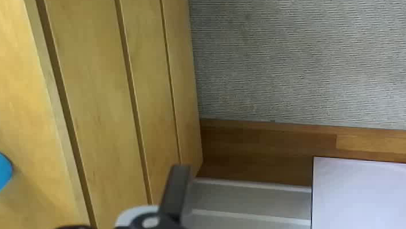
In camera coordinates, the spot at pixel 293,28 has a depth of 48.1in.
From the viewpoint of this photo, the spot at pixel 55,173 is 25.1in away.
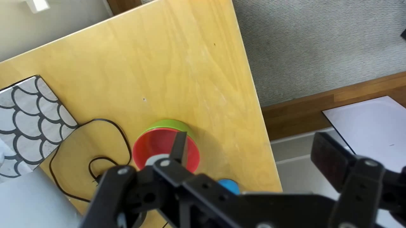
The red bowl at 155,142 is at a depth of 18.0in.
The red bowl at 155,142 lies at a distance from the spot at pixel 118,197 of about 14.7in.
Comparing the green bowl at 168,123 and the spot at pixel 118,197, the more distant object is the green bowl at 168,123.
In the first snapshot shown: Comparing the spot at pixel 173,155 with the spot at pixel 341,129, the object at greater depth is the spot at pixel 341,129.
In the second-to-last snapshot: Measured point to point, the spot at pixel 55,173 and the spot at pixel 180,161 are 22.0in apart.
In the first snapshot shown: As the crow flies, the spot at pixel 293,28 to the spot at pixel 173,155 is 20.0in.
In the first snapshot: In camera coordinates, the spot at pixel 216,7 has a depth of 49.6in.
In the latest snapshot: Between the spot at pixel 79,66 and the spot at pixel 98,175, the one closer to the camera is the spot at pixel 79,66.
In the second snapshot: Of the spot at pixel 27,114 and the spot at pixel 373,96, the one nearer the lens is the spot at pixel 27,114.
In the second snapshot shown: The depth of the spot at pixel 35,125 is 14.3in.
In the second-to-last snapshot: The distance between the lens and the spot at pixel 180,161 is 46.2in.
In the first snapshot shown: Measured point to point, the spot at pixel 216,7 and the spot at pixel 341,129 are 21.1in apart.
